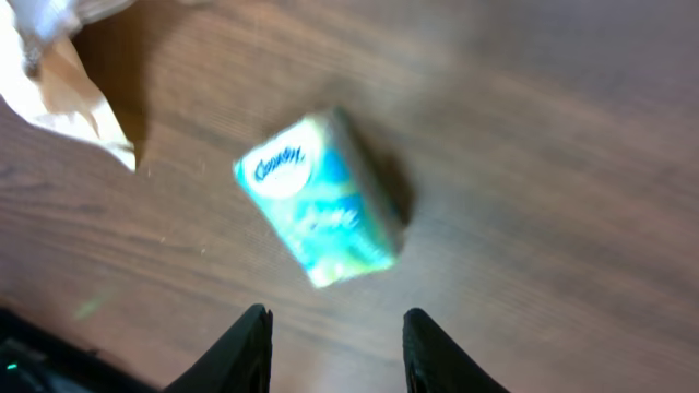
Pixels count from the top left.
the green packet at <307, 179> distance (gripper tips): 7 centimetres
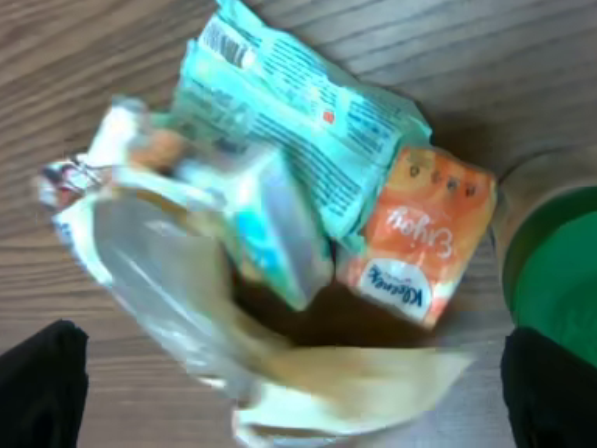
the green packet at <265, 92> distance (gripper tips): 15 centimetres
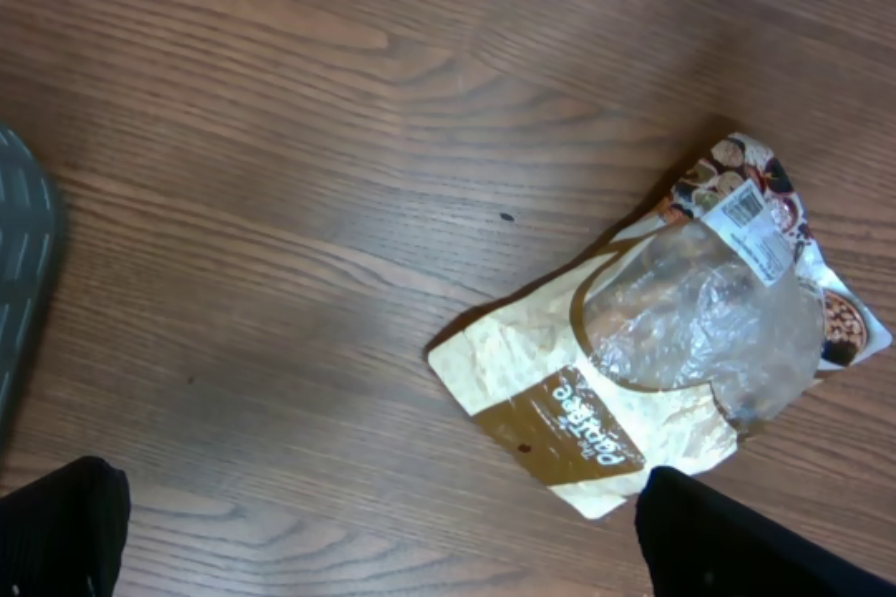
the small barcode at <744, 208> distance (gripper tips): 29 centimetres
